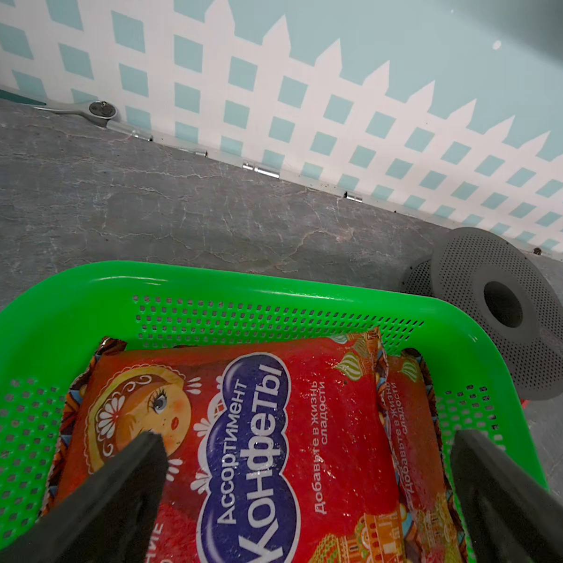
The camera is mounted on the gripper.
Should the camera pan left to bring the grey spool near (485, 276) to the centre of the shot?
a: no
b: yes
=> a
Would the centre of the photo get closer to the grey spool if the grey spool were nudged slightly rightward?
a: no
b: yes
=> a
